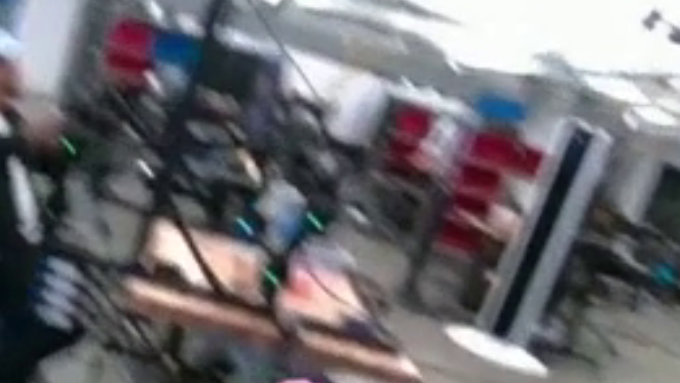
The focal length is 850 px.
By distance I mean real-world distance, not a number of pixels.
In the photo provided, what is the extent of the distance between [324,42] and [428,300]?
1818mm

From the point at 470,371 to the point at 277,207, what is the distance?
10.906ft

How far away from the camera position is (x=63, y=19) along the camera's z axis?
5058 millimetres

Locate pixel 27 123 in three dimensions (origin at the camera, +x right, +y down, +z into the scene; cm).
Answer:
(-92.7, -20.7, 240.8)

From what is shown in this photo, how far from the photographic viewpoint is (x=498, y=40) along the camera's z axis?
18.151ft

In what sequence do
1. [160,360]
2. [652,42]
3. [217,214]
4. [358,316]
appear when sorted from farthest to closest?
1. [652,42]
2. [160,360]
3. [217,214]
4. [358,316]

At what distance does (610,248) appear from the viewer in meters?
5.70

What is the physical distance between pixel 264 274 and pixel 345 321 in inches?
10.78

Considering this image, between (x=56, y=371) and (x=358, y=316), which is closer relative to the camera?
(x=358, y=316)

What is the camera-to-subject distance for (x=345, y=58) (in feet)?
17.98

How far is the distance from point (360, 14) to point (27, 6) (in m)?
2.06

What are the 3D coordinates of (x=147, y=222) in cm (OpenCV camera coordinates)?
(-57.7, 9.1, 245.8)

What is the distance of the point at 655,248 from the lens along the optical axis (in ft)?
18.38

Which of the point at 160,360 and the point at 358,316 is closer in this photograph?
the point at 358,316

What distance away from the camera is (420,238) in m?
5.66

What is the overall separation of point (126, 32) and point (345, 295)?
3156 mm

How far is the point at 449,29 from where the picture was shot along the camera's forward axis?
217.13 inches

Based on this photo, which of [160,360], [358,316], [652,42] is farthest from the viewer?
[652,42]

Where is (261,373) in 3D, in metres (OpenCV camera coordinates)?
(-0.215, 0.499, 2.263)

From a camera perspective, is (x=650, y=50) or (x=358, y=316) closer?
(x=358, y=316)

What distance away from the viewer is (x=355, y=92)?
5.45 meters

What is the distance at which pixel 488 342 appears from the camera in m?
3.44

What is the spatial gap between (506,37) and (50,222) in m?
3.84
